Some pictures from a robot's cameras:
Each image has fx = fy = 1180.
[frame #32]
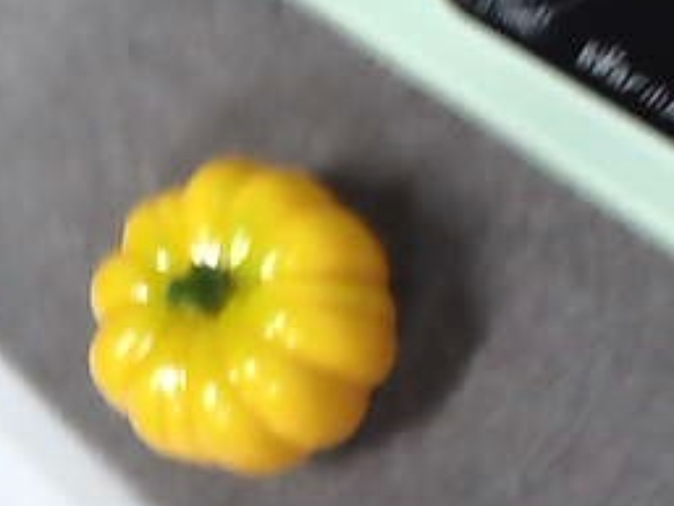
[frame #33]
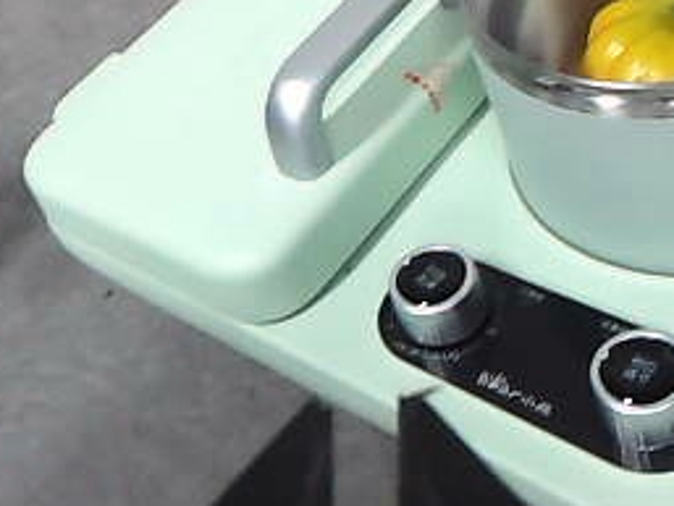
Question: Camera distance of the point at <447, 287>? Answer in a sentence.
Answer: Looking through the camera, the point at <447, 287> is about 42.4 cm away.

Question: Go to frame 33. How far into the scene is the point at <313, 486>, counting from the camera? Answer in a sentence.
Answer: The distance between the camera and the point at <313, 486> comes out to 10.3 cm.

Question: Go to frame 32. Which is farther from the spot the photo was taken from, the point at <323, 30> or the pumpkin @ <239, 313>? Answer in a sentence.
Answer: Of the point at <323, 30> and the pumpkin @ <239, 313>, the one sitting further away is the point at <323, 30>.

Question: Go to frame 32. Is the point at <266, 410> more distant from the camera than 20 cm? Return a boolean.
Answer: True

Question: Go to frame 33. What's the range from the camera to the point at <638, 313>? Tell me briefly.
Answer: The point at <638, 313> is at a depth of 41.5 cm.

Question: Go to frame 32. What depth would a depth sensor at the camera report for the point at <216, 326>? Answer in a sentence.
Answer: The picture puts the point at <216, 326> at a depth of 29.7 cm.

